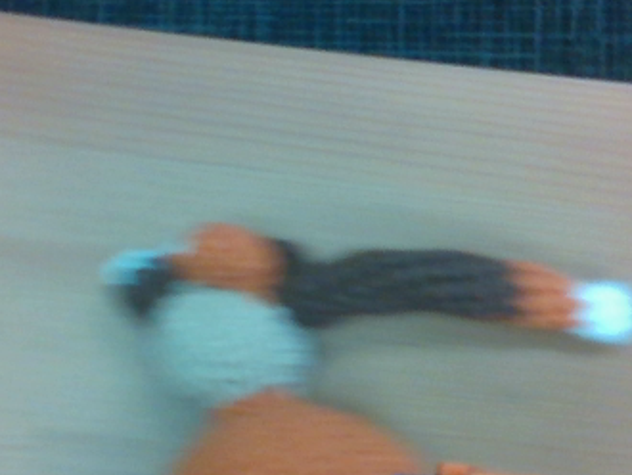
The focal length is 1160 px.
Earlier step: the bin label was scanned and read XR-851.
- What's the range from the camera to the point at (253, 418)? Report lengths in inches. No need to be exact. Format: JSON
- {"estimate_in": 13}
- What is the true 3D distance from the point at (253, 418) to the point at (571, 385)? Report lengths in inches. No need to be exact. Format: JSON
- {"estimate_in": 4}
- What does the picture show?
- A blurry close-up shows something soft-looking with orange-brown, dark grey and light blue parts on a pale surface.
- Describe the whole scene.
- A blurred object with orange-brown, dark grey and pale blue sections lies on a light, wood-like surface. A long, banded part stretches to the right and ends in a bright blue tip. A dark teal, woven-looking area runs along the top.
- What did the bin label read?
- XR-851
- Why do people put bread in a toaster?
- They do it to make the bread warm, brown and crisp.
